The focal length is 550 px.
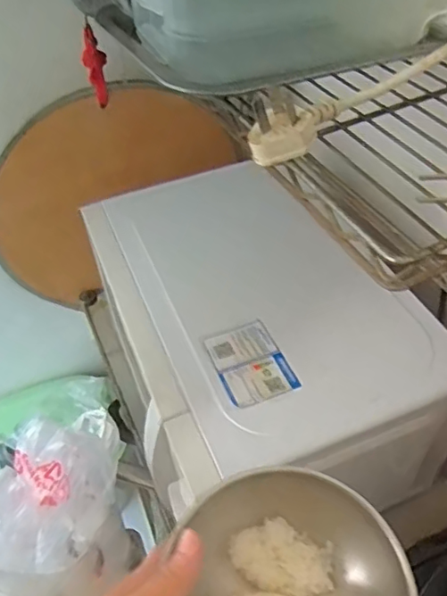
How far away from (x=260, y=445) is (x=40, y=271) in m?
0.545

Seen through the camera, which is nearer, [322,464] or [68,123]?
[322,464]

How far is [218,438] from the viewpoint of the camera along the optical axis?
1.609ft

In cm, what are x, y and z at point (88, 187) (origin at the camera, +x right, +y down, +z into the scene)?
(-20.6, -16.9, 85.0)

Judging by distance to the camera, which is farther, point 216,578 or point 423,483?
point 423,483

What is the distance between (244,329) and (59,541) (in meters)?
0.272

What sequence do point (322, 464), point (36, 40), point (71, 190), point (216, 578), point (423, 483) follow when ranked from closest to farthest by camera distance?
point (216, 578)
point (322, 464)
point (423, 483)
point (71, 190)
point (36, 40)

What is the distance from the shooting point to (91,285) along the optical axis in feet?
3.106

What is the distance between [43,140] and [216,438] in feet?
1.636

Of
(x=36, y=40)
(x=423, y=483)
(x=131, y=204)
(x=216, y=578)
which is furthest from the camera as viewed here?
(x=36, y=40)

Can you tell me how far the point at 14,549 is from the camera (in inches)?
22.40

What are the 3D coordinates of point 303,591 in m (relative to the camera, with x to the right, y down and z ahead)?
(0.050, 0.185, 0.344)

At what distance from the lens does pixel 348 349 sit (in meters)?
0.544

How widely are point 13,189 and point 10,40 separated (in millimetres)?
563

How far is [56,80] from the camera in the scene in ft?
4.346

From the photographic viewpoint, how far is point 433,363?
1.713 ft

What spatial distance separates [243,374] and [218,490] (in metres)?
0.194

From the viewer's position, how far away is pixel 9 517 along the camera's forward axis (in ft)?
1.960

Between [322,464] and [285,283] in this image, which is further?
[285,283]

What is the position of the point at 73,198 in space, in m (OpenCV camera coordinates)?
(-0.228, -0.151, 0.844)

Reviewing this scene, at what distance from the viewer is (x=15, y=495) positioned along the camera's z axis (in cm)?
62.3

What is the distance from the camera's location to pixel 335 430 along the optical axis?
483 millimetres

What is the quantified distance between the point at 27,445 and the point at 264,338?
12.82 inches
